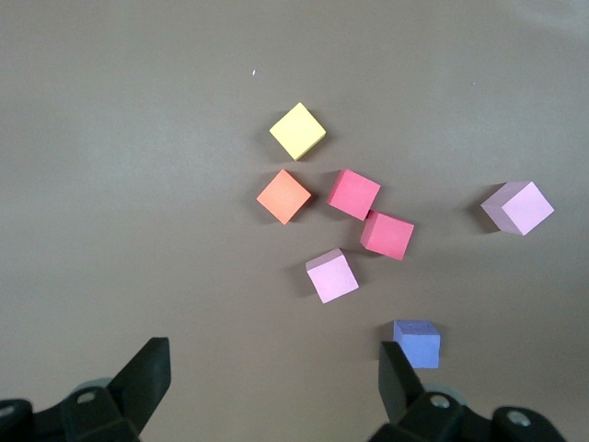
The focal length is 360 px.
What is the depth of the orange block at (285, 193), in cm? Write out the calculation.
True span ≈ 6.1 cm
Endpoints: (270, 211), (297, 181)
Apparent span = √((297 - 270)² + (211 - 181)²) = 40 px
Distance = focal length × true span / apparent span = 360 × 6.1 / 40 = 54.9 cm
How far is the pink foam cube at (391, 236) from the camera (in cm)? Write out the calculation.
True span ≈ 7.2 cm
Endpoints: (364, 228), (408, 242)
Apparent span = √((408 - 364)² + (242 - 228)²) = 46 px
Distance = focal length × true span / apparent span = 360 × 7.2 / 46 = 56.3 cm
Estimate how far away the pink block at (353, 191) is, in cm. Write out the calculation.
True span ≈ 6.2 cm
Endpoints: (344, 212), (362, 175)
Apparent span = √((362 - 344)² + (212 - 175)²) = 41 px
Distance = focal length × true span / apparent span = 360 × 6.2 / 41 = 54.4 cm
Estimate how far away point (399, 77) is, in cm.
58.2
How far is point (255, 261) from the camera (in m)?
0.62
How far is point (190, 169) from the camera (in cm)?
60.2
